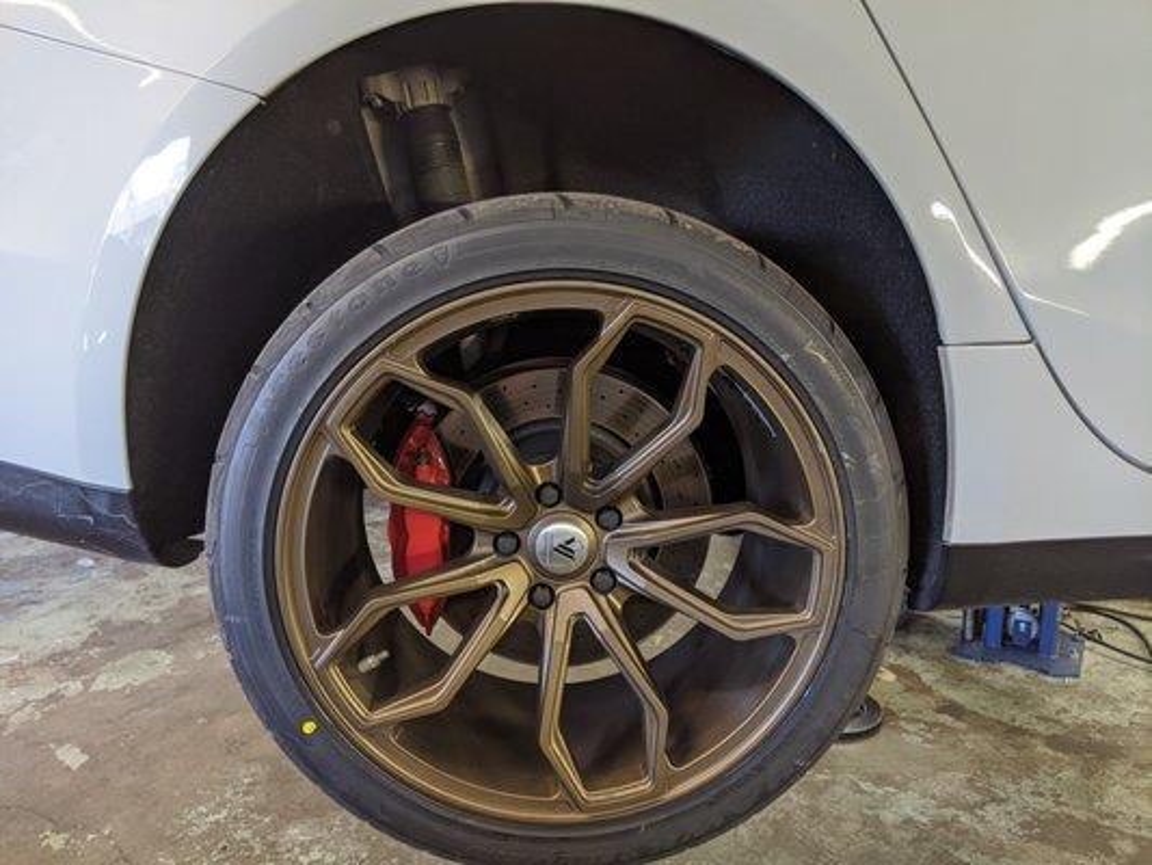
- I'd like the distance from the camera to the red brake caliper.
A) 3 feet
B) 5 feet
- B
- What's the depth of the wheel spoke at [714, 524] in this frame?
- 4 feet.
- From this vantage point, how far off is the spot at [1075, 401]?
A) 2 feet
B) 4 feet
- B
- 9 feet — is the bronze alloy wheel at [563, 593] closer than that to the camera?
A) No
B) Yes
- B
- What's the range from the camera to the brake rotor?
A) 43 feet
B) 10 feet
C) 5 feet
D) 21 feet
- C
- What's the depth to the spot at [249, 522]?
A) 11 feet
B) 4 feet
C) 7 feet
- B
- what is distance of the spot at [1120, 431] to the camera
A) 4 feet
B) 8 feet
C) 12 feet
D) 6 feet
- A
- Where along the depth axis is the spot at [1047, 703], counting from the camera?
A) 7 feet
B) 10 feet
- A
